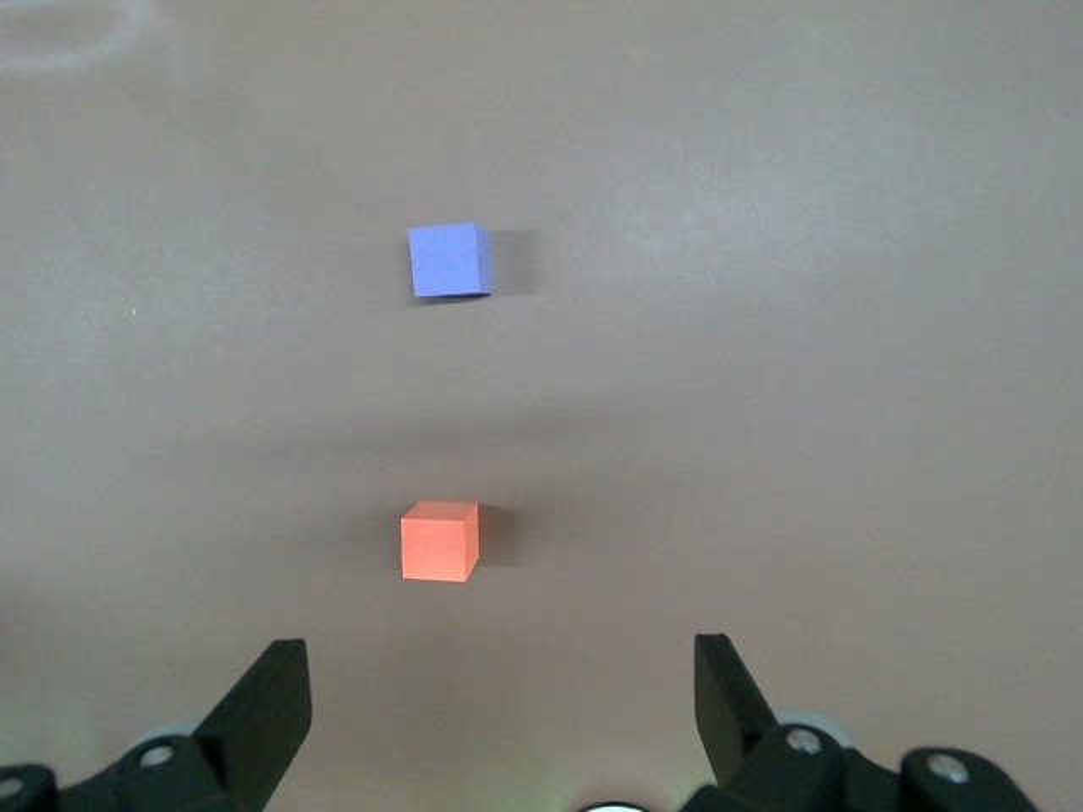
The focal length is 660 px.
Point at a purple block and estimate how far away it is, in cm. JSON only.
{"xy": [447, 259], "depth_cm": 57.9}
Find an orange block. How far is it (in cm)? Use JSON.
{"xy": [440, 540], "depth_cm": 61.9}
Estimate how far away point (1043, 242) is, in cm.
57.0
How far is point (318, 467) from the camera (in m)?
0.69
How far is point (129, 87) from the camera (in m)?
0.65
